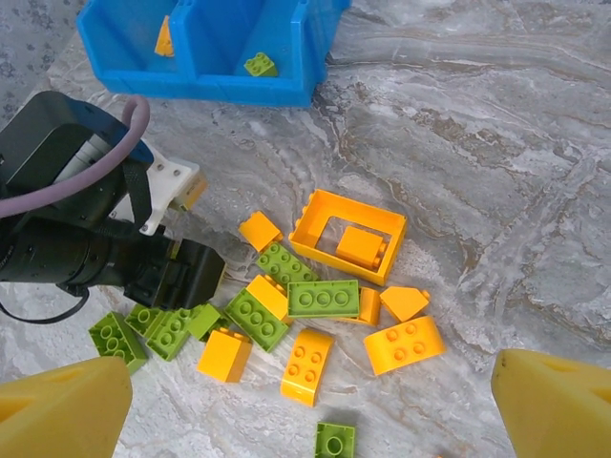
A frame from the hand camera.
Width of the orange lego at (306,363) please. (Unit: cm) roughly 3.3 centimetres
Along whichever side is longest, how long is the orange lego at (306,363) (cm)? roughly 6.2 centimetres
